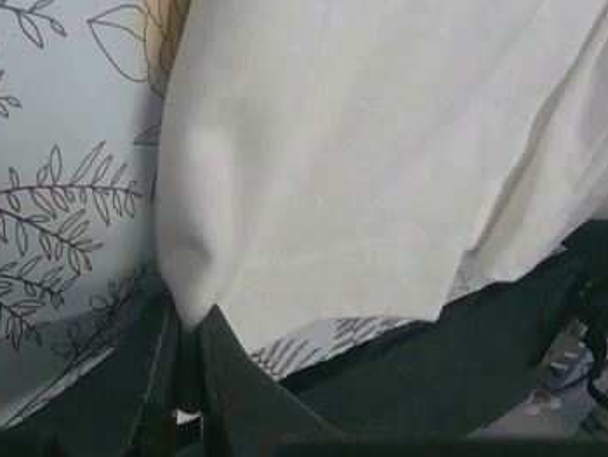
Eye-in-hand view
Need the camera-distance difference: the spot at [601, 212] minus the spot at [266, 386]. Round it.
22 cm
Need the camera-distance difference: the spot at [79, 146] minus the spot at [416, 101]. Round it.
-7 cm
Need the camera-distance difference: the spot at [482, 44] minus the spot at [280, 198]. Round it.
3 cm
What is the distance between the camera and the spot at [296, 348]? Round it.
20 cm
